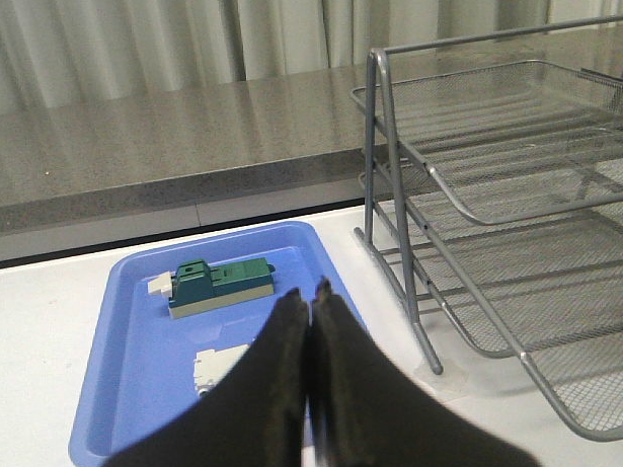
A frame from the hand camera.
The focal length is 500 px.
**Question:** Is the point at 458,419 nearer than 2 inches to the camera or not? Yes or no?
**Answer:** No

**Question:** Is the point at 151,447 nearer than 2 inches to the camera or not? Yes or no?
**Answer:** No

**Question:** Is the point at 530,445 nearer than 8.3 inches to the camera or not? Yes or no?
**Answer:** No

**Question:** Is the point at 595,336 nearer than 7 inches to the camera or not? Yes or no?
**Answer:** No

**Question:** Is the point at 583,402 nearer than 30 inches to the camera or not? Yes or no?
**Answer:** Yes

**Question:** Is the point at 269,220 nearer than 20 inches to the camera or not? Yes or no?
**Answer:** No

